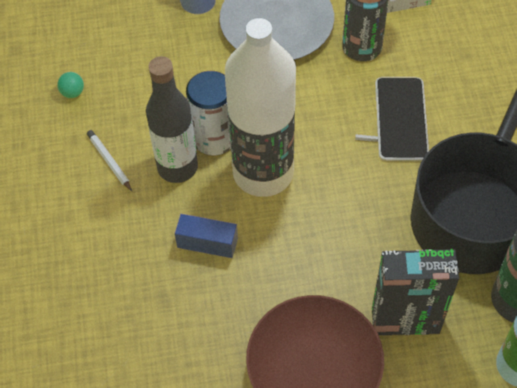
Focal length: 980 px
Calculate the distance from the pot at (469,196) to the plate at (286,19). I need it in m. 0.42m
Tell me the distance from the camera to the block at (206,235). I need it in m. 1.32m
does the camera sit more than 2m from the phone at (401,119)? no
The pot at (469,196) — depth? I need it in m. 1.39m
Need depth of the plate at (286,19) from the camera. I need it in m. 1.56m
